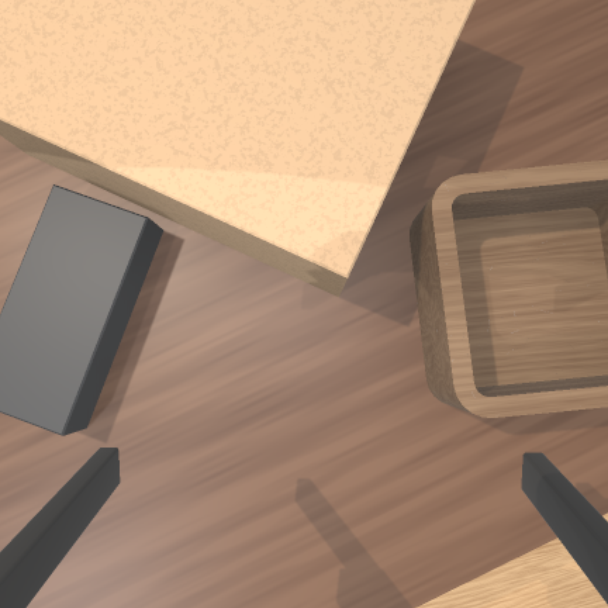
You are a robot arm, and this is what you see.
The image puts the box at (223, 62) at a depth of 20.2 cm.
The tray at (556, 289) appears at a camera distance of 25.7 cm.
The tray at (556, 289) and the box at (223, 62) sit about 17.4 cm from each other.
